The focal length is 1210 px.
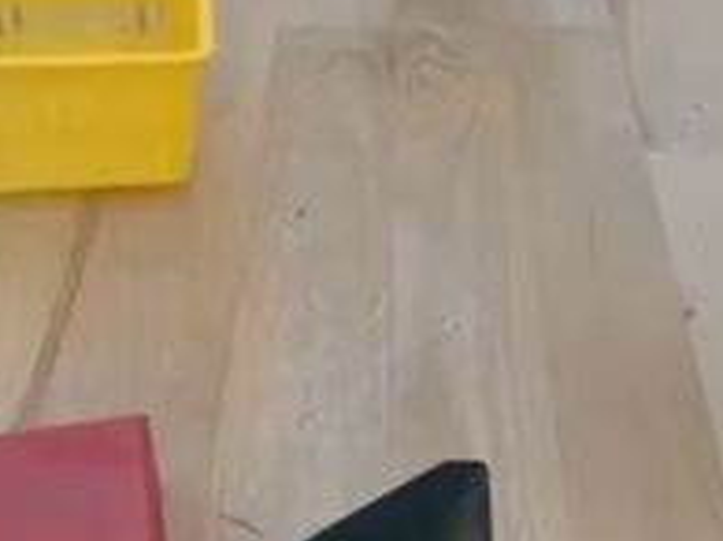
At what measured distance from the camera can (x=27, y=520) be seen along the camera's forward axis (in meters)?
0.296

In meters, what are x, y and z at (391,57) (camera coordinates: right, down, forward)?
(0.014, -0.085, 0.495)

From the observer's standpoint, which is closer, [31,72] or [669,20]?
[31,72]

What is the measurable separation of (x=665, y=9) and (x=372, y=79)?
14.3 centimetres

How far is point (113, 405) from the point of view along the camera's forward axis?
35.7cm

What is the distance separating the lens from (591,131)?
457 millimetres

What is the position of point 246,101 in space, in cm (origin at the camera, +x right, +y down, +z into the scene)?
(-3.9, -6.2, 47.1)

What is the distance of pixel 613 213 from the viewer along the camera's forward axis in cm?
41.9

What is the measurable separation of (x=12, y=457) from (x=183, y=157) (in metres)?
0.138

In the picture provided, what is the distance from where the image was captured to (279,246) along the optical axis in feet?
1.339

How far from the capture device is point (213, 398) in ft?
1.174

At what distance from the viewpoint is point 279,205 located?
42.3cm

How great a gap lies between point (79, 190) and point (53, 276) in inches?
1.65

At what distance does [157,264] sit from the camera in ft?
1.321

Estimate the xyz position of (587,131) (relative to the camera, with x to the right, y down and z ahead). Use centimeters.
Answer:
(8.6, -5.4, 45.7)

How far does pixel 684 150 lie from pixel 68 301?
21.9 cm

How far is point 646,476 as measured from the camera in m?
0.328

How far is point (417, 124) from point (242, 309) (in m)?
0.115

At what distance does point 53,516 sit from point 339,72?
241mm
